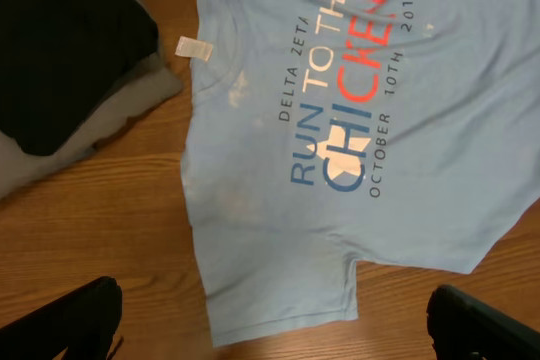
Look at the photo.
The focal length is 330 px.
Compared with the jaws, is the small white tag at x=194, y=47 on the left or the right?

Relative to the end effector, the small white tag at x=194, y=47 falls on the left.

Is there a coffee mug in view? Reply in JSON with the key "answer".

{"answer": "no"}

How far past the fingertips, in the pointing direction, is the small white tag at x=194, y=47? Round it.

The approach-axis offset between the TCP and the small white tag at x=194, y=47 is 39 centimetres.

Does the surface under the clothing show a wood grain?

Yes, the surface has a visible wood grain.

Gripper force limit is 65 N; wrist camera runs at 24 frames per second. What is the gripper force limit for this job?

65 N

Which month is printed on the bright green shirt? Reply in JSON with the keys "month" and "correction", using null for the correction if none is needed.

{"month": "October", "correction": "The shirt is light blue, not bright green."}

